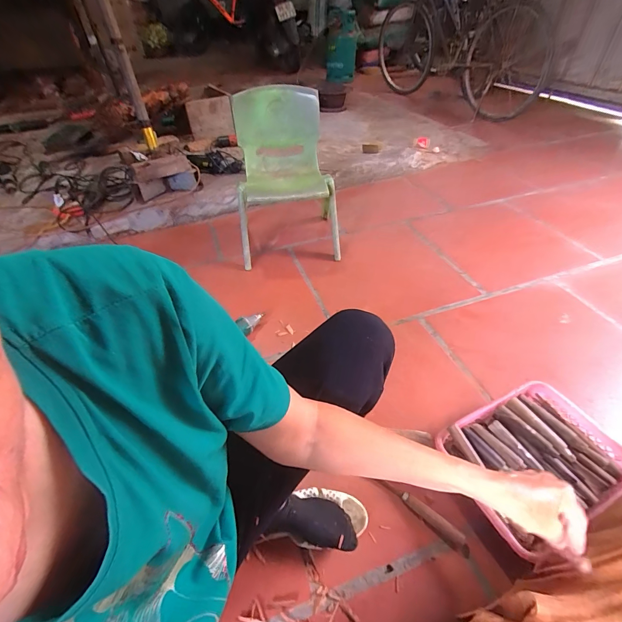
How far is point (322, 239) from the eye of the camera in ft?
4.306

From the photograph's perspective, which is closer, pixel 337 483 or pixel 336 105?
pixel 337 483

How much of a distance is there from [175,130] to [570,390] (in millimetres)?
2528

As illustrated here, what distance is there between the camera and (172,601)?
0.288 m

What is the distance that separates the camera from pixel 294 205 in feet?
5.335

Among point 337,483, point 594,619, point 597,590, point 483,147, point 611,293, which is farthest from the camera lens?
point 483,147

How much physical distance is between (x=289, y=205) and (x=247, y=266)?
57.1 centimetres

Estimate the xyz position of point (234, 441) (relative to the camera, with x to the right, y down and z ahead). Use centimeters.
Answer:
(-10.0, 17.0, 43.4)

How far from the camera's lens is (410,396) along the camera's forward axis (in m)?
0.829

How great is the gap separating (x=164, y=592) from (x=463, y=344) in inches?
34.78

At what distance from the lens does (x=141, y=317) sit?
21.3 cm

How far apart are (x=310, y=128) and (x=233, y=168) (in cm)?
59.9

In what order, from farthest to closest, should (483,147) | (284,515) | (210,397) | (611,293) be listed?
(483,147)
(611,293)
(284,515)
(210,397)

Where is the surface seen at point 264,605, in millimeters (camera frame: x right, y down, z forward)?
(-76, 484, 550)

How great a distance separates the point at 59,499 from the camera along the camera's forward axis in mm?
188

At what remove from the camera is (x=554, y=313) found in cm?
100.1

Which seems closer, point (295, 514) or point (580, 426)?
point (295, 514)

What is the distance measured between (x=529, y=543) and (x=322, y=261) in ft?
3.089

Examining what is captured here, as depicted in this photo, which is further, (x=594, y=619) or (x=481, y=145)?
(x=481, y=145)

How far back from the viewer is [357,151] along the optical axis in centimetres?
192.1

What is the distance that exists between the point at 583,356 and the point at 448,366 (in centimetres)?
36.0

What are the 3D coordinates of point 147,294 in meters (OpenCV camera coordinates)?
(-0.106, -0.011, 0.214)

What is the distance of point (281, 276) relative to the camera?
1.154 m
